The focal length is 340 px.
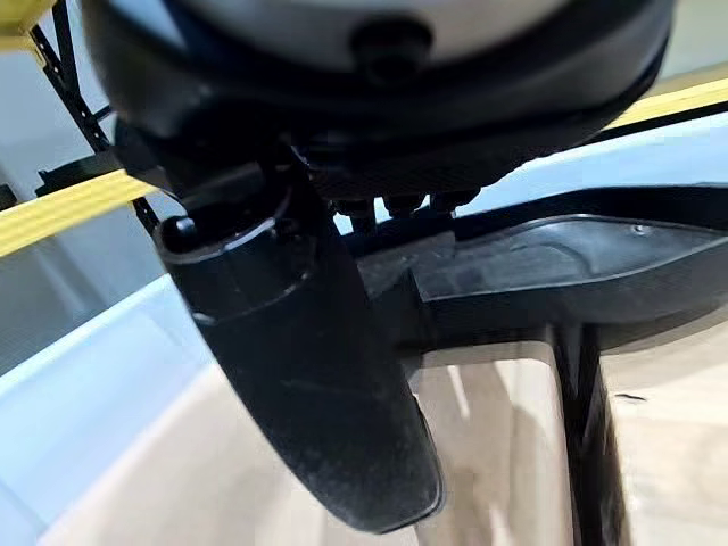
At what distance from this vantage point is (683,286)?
13.9cm

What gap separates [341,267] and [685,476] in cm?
12.9

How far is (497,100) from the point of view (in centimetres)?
5.1

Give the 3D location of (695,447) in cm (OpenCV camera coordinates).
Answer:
(10.9, 5.5, 11.1)

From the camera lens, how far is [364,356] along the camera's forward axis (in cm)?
6.6

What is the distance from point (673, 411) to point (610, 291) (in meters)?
0.049

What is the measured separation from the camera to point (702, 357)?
137 millimetres

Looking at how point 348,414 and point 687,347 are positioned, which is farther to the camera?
point 687,347

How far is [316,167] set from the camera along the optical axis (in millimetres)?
62

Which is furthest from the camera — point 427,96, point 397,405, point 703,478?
point 703,478

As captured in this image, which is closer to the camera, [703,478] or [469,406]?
[703,478]

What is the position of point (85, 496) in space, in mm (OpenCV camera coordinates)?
(-184, 141, 221)

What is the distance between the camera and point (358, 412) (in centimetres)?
6.8

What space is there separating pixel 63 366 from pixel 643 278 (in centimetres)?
35.4

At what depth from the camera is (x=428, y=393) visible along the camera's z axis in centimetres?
16.3

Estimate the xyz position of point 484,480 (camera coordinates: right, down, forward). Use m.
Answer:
(0.041, 0.069, 0.119)

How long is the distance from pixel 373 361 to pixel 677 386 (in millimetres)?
136

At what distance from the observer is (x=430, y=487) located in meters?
0.085

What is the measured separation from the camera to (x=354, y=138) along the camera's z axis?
5.6 centimetres

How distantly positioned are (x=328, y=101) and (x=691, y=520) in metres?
0.142

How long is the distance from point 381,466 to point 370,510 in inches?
0.59

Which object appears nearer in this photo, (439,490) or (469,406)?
(439,490)

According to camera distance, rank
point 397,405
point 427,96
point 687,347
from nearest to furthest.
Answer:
point 427,96, point 397,405, point 687,347
